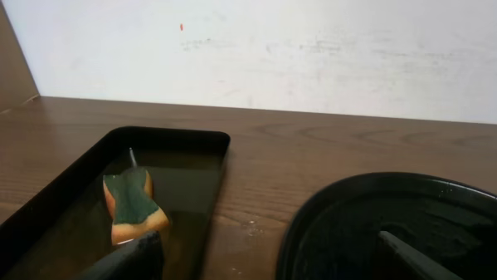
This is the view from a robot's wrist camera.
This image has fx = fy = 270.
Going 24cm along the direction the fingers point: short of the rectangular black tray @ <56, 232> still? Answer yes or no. no
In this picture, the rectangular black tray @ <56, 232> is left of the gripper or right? left
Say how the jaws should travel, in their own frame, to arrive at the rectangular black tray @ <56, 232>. left 23.0cm, down 13.5cm, forward 15.0cm
